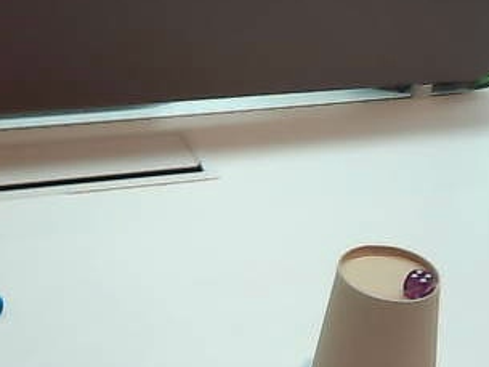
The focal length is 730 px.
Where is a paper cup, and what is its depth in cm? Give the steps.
Location: (372, 354)
Edge pixels: (316, 348), (436, 353)
Apparent span = sqrt((436 - 316)**2 + (353 - 348)**2) = 120 px
Real span ~ 6.3 cm
Depth = focal length * real span / apparent span = 730 * 6.3 / 120 = 38.3 cm
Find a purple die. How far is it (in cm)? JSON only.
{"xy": [417, 282], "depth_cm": 36.8}
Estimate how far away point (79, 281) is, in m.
0.52
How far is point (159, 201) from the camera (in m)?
0.63
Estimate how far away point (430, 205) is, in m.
0.64
